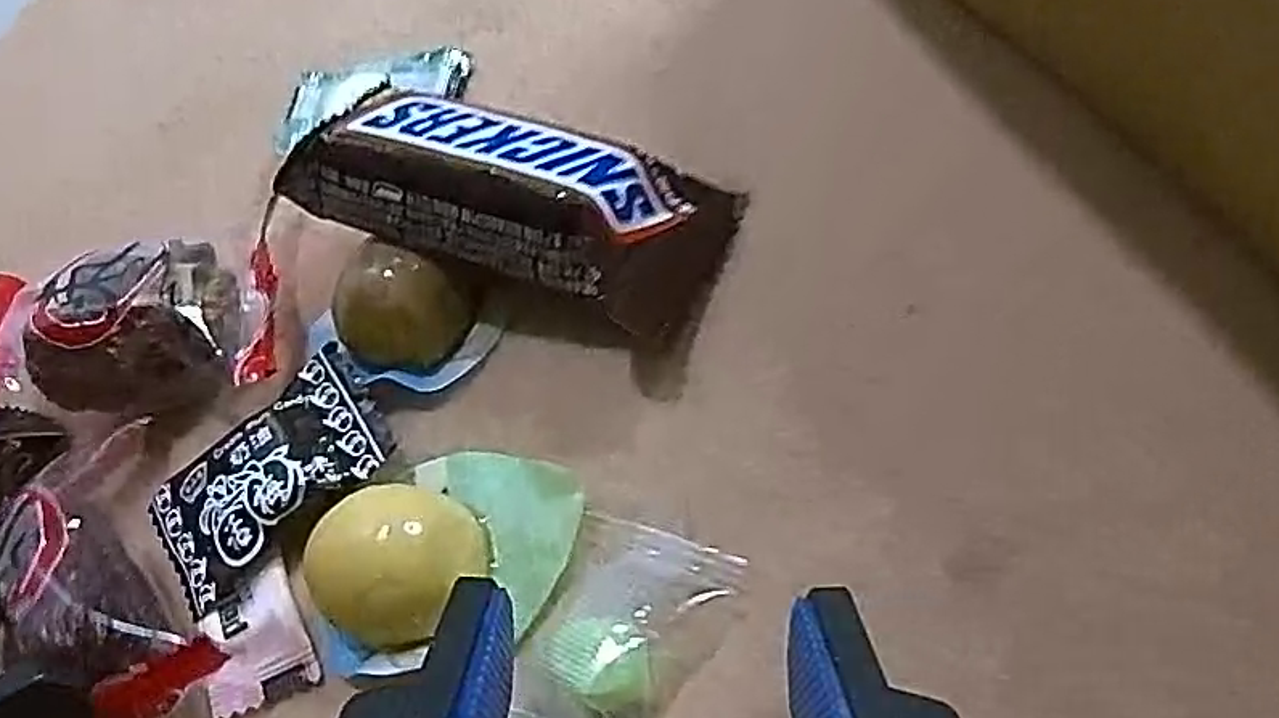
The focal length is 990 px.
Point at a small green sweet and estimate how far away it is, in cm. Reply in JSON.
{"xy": [595, 654], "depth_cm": 13.5}
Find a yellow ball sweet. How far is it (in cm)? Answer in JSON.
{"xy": [389, 553], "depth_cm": 14.3}
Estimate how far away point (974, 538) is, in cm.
13.3
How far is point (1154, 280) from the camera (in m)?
0.143
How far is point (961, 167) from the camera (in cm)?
16.4
